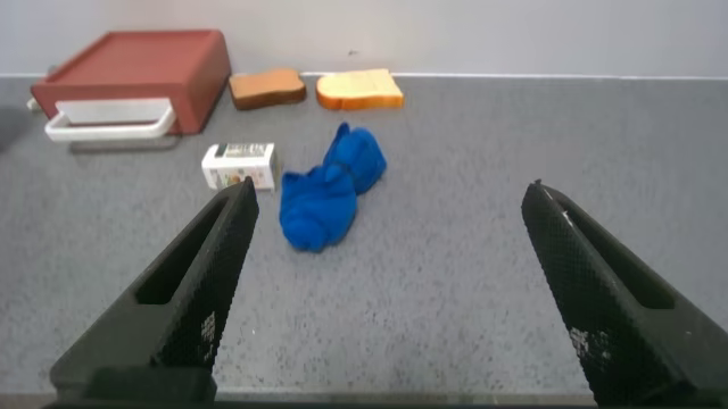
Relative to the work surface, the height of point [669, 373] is 222 millimetres.
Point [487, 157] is 0 millimetres above the work surface.
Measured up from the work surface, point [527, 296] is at 0 millimetres.
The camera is 286 millimetres above the work surface.
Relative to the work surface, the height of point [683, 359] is 223 millimetres.
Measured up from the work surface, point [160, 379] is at 225 millimetres.
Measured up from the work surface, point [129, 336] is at 224 millimetres.
